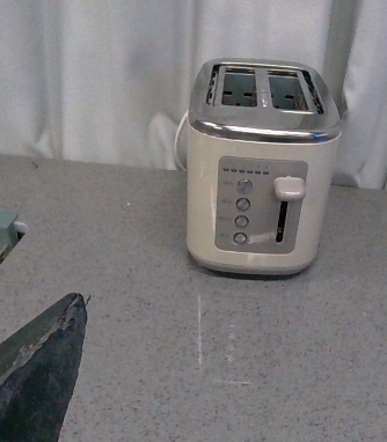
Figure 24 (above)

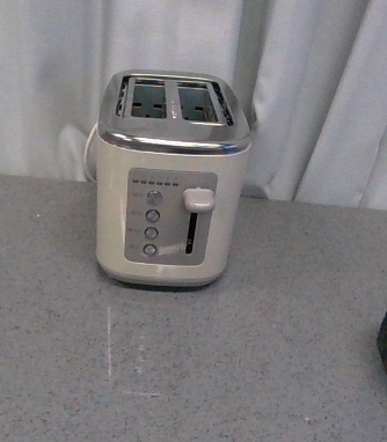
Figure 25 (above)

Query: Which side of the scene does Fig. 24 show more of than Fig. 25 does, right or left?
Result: Left
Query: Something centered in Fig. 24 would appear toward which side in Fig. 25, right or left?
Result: Left
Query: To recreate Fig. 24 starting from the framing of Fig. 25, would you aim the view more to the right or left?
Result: Left
